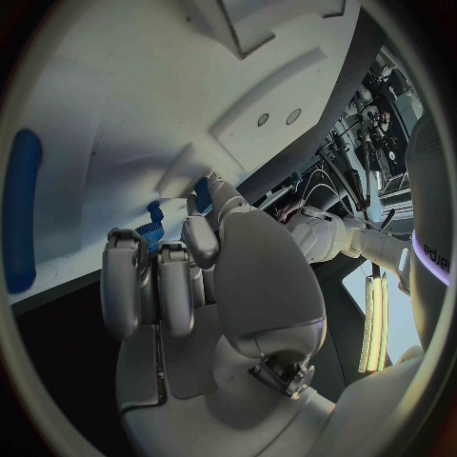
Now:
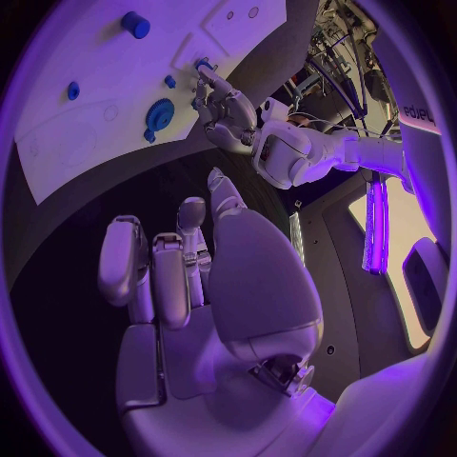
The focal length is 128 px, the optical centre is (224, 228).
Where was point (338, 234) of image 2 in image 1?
[331, 312]
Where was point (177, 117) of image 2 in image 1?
[169, 231]
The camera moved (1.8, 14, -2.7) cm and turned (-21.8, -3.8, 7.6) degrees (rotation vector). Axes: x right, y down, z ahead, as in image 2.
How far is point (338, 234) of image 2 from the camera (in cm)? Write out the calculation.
In image 1: (331, 312)
Lens distortion: too large to triangulate
Depth by eye ≈ 146.3 cm
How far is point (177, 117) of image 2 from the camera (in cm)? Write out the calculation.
In image 1: (169, 231)
Lens distortion: too large to triangulate
Depth by eye ≈ 24.7 cm
